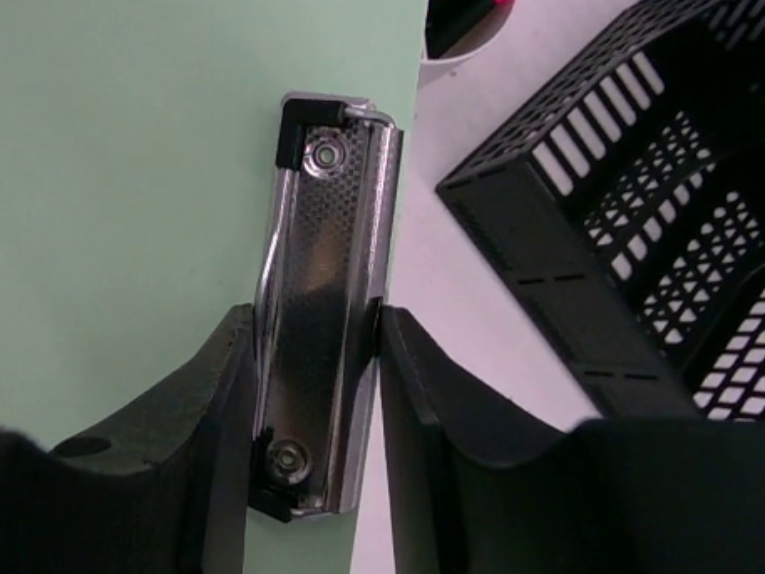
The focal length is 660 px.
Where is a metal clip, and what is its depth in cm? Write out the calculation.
Pixel: (322, 283)
Edge pixels: (296, 517), (341, 100)
Size in the image = √((341 − 296)² + (517 − 100)²) = 419 px
Real size ≈ 8.4 cm
Distance = focal length × real size / size in the image = 660 × 8.4 / 419 = 13.2 cm
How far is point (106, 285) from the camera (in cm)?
16.2
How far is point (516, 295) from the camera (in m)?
0.459
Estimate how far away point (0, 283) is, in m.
0.174
